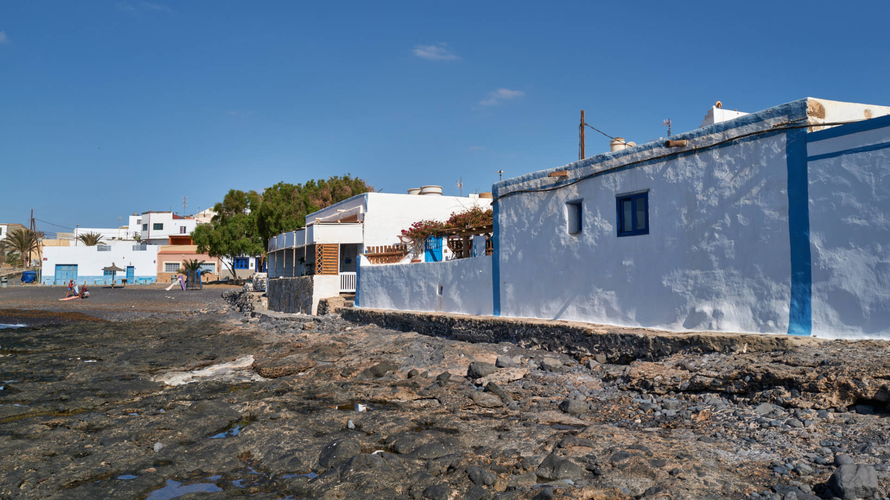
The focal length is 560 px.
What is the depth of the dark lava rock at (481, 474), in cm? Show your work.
Endpoints: (465, 470), (495, 483)
Actual size ~ 30.5 cm
Apparent size = sqrt((495 - 465)**2 + (483 - 470)**2) = 33 px
Distance = focal length * actual size / apparent size = 560 * 30.5 / 33 = 517.6 cm
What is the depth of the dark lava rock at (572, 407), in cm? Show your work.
Endpoints: (560, 403), (587, 410)
Actual size ~ 38.2 cm
Apparent size = sqrt((587 - 560)**2 + (410 - 403)**2) = 28 px
Distance = focal length * actual size / apparent size = 560 * 38.2 / 28 = 764.0 cm
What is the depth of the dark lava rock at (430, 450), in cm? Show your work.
Endpoints: (412, 452), (448, 452)
Actual size ~ 39.6 cm
Apparent size = 448 - 412 = 36 px
Distance = focal length * actual size / apparent size = 560 * 39.6 / 36 = 616.0 cm
